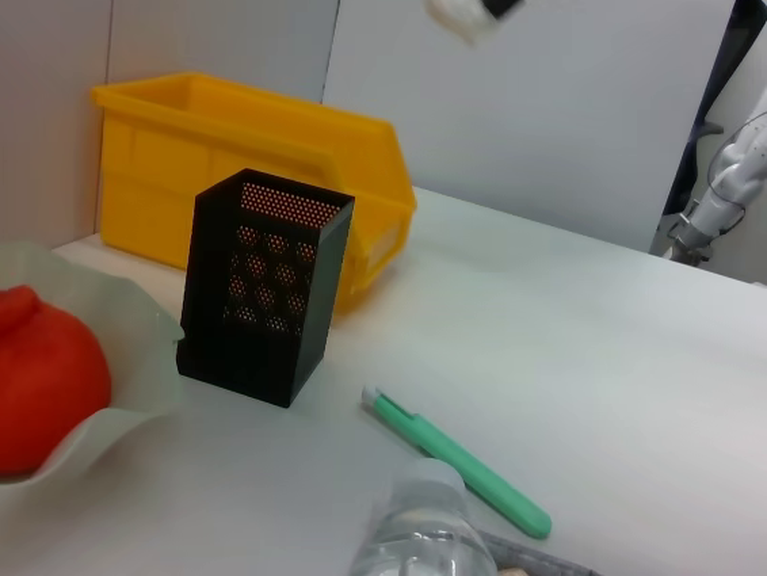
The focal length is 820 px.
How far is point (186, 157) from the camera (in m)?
0.576
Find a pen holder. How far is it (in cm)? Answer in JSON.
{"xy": [263, 289], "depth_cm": 44.7}
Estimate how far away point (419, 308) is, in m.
0.632
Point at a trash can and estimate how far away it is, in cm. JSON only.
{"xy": [240, 156], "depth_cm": 55.9}
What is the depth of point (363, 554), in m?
0.301
